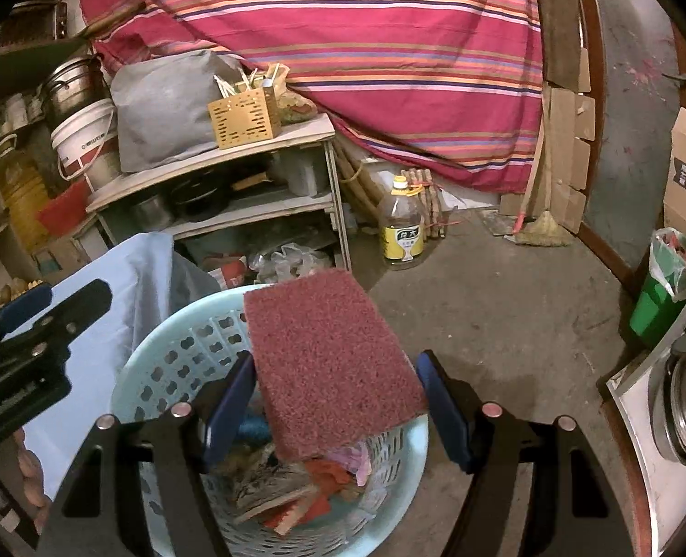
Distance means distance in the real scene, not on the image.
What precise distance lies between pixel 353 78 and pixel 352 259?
2.225ft

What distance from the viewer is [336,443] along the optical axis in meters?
0.087

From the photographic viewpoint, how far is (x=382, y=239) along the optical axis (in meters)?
0.994

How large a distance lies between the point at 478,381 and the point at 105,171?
140.8 centimetres

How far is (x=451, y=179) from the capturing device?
1.098 m

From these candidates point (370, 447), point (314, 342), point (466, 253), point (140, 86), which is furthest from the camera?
point (466, 253)

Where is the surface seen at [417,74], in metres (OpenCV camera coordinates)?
(0.264, -0.712, 0.772)

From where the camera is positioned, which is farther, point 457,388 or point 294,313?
point 294,313

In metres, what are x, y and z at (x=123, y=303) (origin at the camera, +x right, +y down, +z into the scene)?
(-0.293, 0.034, 0.292)

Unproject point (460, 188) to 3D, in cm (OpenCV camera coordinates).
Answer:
(55.6, -42.5, 120.0)

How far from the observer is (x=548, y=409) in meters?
0.549

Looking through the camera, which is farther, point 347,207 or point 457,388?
point 347,207

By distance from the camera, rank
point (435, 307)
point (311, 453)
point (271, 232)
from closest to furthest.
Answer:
point (311, 453) → point (435, 307) → point (271, 232)

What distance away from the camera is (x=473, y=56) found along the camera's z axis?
0.720 m

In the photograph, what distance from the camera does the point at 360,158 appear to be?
1.032 metres

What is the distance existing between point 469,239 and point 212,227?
1.009m

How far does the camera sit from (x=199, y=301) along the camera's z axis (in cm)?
24.5

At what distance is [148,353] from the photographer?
0.209m

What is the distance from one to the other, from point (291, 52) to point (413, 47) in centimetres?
41.6

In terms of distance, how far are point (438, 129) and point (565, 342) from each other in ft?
2.892

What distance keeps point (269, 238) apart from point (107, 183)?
2.264ft

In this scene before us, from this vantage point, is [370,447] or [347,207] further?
[347,207]

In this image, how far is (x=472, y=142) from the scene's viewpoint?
961mm
